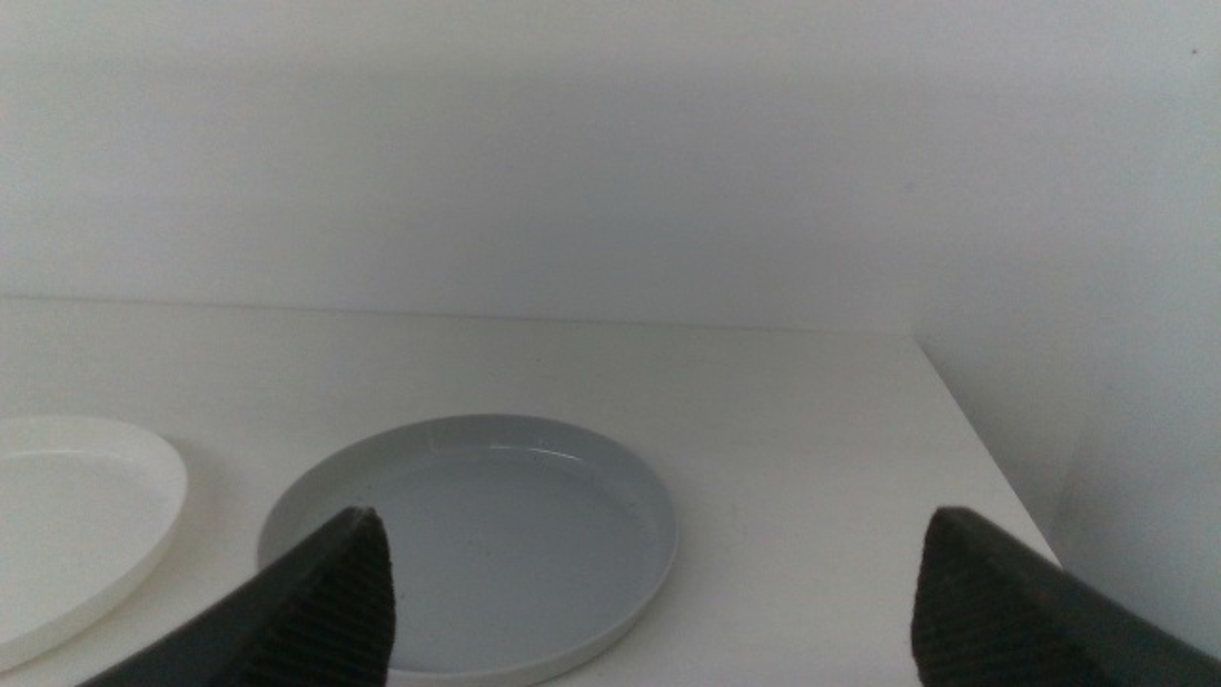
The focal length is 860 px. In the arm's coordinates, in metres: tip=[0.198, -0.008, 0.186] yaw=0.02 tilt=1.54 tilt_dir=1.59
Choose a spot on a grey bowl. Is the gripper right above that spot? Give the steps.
Grey bowl: pixel (468, 544)
Where the gripper would land: below the image
Offset right in the image ≈ -0.069 m
Offset up in the image ≈ 0.241 m
Image right, in the arm's axes = (cos(yaw), sin(yaw)) = (cos(0.02), sin(0.02)) = (1.000, 0.020)
Image up, in the arm's axes = (-sin(yaw), cos(yaw)) = (-0.020, 1.000)
Move = offset right × image right + offset up × image up = -0.069 × (1.000, 0.020) + 0.241 × (-0.020, 1.000) = (-0.074, 0.240) m
Target = tip + move = (0.198, -0.008) + (-0.074, 0.240) = (0.124, 0.232) m
Distance to move = √((-0.074)² + 0.240²) = 0.251 m
Lined up (within 0.02 m)? 0.251 ≥ 0.02, so no
